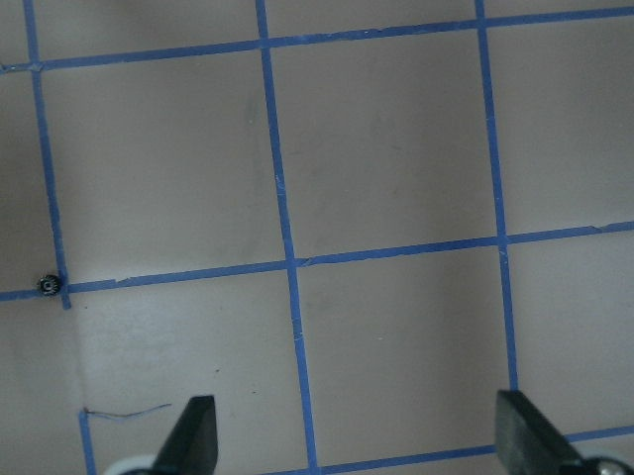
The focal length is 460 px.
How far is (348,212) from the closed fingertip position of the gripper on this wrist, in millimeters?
360

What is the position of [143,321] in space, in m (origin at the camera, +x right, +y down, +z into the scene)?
(-0.193, 0.092, 0.506)

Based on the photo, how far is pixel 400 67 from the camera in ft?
1.646

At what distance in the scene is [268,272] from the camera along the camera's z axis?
1.670 ft

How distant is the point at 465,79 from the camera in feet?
1.659

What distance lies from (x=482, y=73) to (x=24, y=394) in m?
0.617

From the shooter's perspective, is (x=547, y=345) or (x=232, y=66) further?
(x=547, y=345)

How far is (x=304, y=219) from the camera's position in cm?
50.7

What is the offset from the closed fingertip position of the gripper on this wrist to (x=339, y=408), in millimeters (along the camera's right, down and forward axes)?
(11, 136, 362)

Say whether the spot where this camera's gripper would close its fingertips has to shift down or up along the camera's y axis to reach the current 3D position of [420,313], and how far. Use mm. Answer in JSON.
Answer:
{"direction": "down", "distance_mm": 28}

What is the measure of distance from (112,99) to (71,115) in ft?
0.152

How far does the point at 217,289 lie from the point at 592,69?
484 millimetres

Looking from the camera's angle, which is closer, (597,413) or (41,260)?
(41,260)

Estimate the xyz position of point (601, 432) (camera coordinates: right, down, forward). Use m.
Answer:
(0.332, 0.230, 0.537)

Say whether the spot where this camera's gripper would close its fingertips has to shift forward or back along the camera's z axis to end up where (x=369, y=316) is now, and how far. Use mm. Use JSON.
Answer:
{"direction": "forward", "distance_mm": 357}

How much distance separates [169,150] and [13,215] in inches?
7.15

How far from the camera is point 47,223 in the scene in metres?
0.495

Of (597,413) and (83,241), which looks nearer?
(83,241)

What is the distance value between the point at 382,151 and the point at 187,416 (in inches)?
16.43

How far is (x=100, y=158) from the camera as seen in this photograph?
1.618 feet

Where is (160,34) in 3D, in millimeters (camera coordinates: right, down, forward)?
(-168, -216, 489)

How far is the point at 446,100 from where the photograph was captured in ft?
1.660

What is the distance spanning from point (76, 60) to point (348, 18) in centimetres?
29.2

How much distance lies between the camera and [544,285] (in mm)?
524

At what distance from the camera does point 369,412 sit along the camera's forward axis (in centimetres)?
52.3
